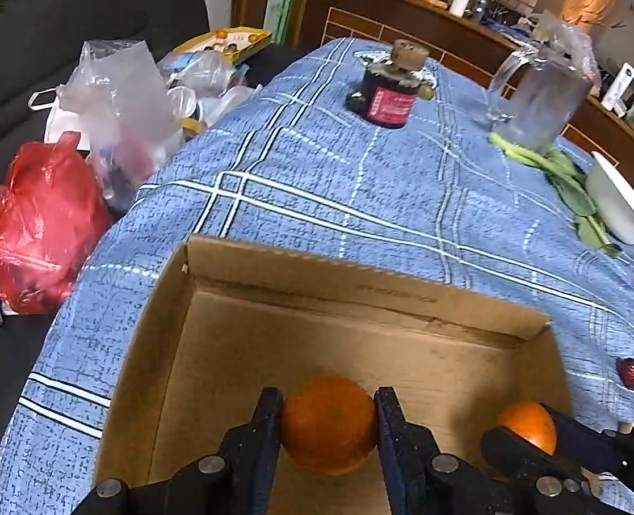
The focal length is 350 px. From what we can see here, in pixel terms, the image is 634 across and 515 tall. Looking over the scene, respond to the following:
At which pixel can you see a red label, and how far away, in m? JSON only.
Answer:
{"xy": [387, 95], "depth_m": 0.307}

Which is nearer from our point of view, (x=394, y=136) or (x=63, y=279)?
(x=394, y=136)

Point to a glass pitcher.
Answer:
(546, 100)

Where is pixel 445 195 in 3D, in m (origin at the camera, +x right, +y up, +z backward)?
(0.101, 0.051, -0.261)

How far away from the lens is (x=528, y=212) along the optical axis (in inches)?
11.70

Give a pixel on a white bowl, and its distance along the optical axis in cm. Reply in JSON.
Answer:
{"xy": [620, 202], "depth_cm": 29.8}

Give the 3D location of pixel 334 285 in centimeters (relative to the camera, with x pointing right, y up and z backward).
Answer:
(0.8, -1.3, -16.4)

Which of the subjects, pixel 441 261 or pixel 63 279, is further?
pixel 63 279

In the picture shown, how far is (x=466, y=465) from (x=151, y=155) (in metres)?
0.647

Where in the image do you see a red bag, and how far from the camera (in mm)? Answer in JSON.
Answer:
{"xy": [38, 231], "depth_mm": 378}

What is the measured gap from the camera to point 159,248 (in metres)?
0.184

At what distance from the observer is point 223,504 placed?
6.2 cm

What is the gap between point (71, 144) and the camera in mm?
430

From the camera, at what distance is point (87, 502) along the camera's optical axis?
0.051 metres

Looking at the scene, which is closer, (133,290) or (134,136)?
(133,290)

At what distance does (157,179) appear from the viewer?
22.2cm

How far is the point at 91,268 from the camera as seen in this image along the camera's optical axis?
0.170m

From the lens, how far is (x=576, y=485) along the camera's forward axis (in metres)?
0.054

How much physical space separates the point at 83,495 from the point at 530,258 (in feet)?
1.104

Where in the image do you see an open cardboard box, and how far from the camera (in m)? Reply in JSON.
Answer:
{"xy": [359, 287], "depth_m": 0.165}

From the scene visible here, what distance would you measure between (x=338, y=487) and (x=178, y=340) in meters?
0.099

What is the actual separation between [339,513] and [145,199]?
207 mm
